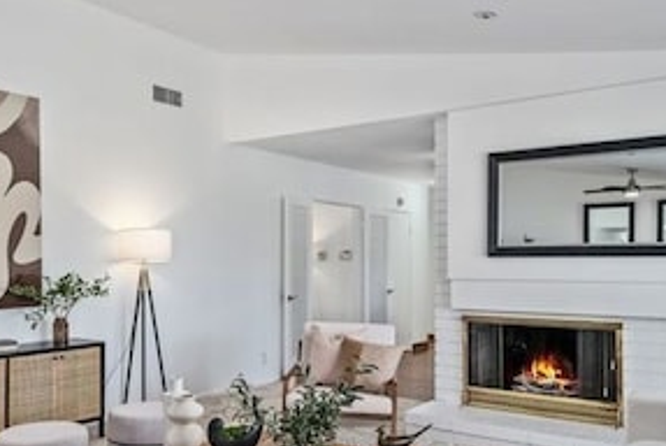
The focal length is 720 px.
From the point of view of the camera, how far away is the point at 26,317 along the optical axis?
15.5ft

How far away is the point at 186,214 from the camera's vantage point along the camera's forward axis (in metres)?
6.07

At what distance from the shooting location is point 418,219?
10024 mm

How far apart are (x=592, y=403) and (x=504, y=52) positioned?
97.8 inches

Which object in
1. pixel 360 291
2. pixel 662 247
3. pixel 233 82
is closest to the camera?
pixel 662 247

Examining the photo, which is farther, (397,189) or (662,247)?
(397,189)

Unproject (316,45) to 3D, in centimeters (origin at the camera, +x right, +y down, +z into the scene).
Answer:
(-15, -136, 553)

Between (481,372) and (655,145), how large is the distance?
1.97 meters

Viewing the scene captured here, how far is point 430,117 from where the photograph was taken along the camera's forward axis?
568 cm

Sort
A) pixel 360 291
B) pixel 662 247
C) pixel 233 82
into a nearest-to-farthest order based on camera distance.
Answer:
pixel 662 247 < pixel 233 82 < pixel 360 291

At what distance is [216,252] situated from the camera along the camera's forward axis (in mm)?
6377

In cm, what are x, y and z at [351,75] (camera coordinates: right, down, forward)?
(13, -120, 588)

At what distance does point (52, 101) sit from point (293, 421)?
341cm

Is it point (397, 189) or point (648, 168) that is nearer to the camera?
point (648, 168)

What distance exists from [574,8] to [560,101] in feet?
4.02

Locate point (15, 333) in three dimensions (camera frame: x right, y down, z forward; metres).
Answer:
(-2.16, 0.75, 4.65)

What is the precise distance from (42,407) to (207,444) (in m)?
1.54

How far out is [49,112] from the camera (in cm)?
496

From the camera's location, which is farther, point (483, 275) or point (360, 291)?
point (360, 291)

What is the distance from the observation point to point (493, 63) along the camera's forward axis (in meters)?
5.33

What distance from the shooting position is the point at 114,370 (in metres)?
5.37

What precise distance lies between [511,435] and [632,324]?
109cm

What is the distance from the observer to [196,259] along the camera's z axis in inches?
242
